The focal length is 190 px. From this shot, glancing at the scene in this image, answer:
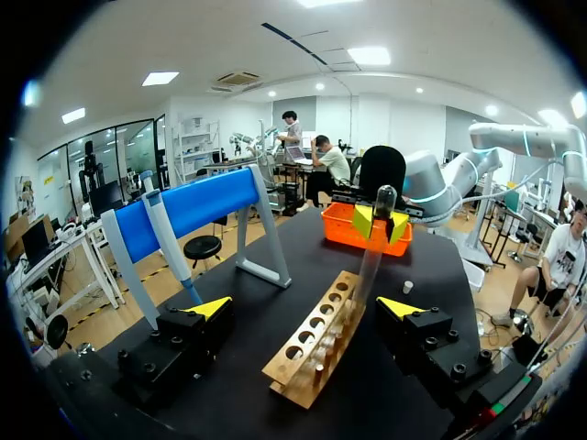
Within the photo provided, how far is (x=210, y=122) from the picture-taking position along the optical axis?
13.287ft

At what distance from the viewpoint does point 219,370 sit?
0.240 m

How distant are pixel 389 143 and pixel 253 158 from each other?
3463 mm

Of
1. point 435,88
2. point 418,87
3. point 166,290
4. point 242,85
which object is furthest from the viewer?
point 242,85

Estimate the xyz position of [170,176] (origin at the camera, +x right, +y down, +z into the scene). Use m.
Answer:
(-3.209, -1.286, 3.774)

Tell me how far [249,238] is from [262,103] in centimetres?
538.1

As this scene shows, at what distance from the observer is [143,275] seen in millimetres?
1472

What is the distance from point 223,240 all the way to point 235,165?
4.303 feet

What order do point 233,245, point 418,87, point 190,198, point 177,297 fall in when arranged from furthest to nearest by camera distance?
1. point 418,87
2. point 233,245
3. point 177,297
4. point 190,198

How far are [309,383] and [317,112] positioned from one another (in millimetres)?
6057

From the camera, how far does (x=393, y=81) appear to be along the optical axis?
9.076ft

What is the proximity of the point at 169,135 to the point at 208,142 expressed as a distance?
1.080 metres

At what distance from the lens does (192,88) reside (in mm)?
2913

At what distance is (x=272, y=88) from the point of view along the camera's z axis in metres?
3.927

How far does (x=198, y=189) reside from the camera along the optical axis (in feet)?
0.855

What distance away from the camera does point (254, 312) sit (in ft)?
1.218

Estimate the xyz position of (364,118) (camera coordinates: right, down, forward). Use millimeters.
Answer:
(1606, -2909, 4324)

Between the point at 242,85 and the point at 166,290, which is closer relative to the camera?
the point at 166,290

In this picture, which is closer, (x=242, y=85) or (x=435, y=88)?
(x=435, y=88)

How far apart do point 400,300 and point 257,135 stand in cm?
635.1

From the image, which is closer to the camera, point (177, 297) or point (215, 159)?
point (177, 297)

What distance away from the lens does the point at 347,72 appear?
2.799 metres

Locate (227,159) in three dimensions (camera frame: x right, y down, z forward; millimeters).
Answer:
(-2113, -1938, 4871)
